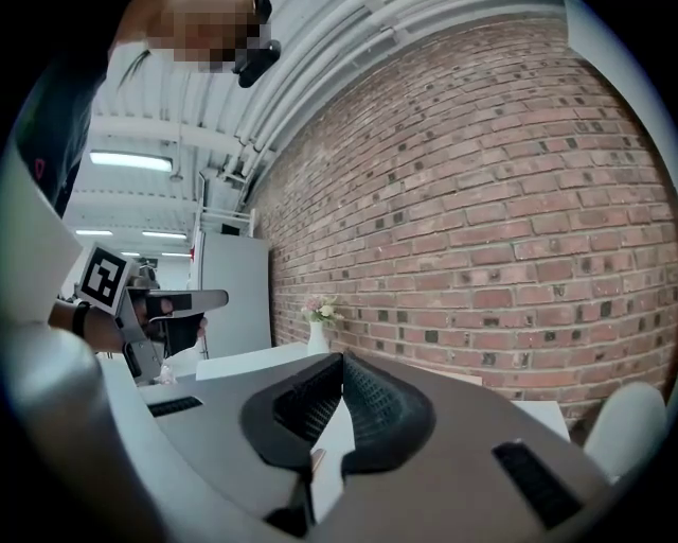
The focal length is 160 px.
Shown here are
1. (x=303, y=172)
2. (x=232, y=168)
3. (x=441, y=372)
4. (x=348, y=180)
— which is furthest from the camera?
(x=232, y=168)

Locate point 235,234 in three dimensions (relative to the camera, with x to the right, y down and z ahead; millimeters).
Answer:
(-843, -303, 1137)

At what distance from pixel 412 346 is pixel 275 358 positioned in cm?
66.8

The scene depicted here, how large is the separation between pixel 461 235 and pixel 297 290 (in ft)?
3.133

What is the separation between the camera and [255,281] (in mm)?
1197

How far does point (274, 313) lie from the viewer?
132.8 cm

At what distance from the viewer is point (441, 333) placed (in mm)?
450

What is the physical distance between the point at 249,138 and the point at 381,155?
5.147 ft

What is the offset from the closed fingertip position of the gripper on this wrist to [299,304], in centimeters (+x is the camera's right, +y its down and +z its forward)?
(-27.1, 16.1, 93.2)

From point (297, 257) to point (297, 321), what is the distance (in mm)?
446

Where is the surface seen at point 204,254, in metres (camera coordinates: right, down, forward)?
(-0.964, -0.133, 0.937)

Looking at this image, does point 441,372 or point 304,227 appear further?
point 304,227

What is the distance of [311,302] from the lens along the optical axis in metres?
0.663

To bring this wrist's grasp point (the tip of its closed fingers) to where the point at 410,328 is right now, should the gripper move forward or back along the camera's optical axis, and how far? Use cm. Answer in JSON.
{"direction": "forward", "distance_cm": 41.8}

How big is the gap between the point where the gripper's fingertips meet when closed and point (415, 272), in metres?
0.497

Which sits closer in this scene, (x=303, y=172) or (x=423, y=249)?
(x=423, y=249)

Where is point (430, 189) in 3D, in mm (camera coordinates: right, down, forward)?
(314, -292, 485)

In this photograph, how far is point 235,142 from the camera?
1513 millimetres

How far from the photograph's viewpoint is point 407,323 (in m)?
0.534

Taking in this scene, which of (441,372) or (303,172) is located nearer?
(441,372)

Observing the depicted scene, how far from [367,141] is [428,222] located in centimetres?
56.0

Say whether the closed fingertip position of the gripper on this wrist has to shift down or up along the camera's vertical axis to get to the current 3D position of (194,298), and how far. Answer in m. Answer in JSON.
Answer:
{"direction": "up", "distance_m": 0.021}

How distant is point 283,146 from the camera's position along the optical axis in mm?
1508

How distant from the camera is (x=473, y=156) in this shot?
0.373m

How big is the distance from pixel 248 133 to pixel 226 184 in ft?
3.652

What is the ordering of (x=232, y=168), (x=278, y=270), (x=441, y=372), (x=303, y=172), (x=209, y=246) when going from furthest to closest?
(x=232, y=168), (x=278, y=270), (x=303, y=172), (x=209, y=246), (x=441, y=372)

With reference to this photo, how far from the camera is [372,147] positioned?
0.660m
